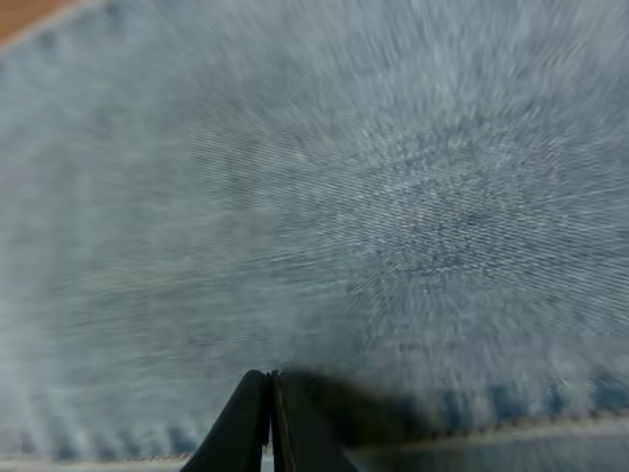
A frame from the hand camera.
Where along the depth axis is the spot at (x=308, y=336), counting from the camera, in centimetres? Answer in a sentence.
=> From where the picture was taken, the spot at (x=308, y=336) is about 9.8 cm away.
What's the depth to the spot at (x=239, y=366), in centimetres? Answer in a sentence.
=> The spot at (x=239, y=366) lies at roughly 10.6 cm from the camera.
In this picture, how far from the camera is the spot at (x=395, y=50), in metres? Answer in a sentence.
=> From the lens, the spot at (x=395, y=50) is about 0.093 m away.
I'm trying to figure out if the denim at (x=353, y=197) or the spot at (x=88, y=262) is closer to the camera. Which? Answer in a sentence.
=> Comparing the denim at (x=353, y=197) and the spot at (x=88, y=262), the smaller distance from the camera belongs to the denim at (x=353, y=197).
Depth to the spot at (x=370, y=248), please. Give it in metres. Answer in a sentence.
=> Measured from the camera, the spot at (x=370, y=248) is 0.095 m away.
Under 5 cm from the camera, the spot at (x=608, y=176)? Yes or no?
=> No.
